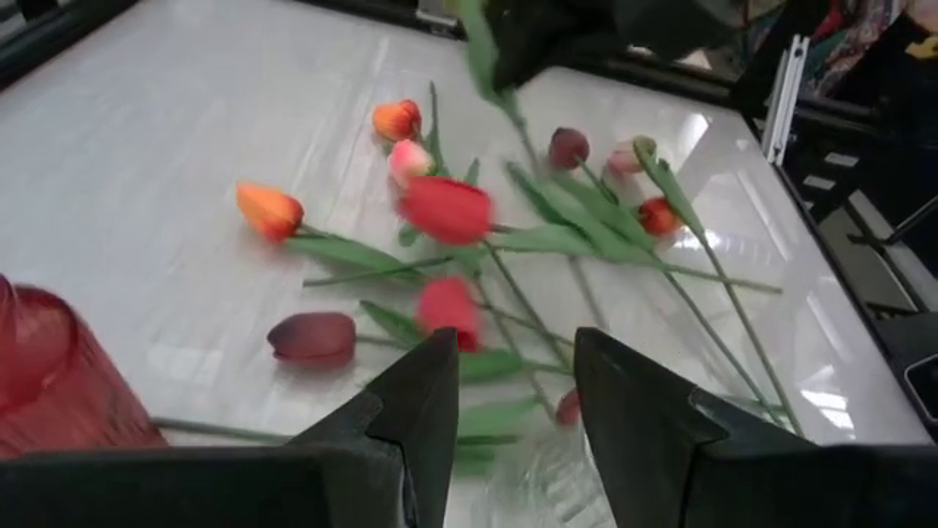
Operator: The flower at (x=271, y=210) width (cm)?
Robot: 3
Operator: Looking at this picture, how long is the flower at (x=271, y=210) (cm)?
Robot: 4
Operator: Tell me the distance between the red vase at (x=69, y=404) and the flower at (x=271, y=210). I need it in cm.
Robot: 18
